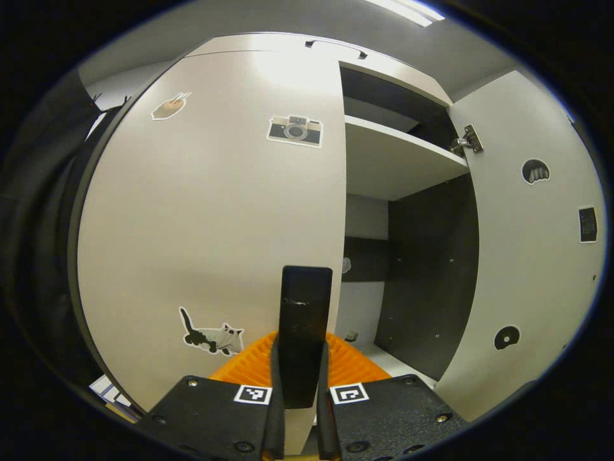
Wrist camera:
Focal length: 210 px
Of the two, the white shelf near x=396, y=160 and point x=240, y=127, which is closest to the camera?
point x=240, y=127
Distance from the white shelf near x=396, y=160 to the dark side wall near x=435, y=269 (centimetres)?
25.3
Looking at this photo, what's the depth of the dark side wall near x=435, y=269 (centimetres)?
35.0
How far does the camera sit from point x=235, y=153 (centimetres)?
15.2
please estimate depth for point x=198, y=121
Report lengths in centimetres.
14.7
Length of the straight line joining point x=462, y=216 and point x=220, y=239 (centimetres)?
37.4
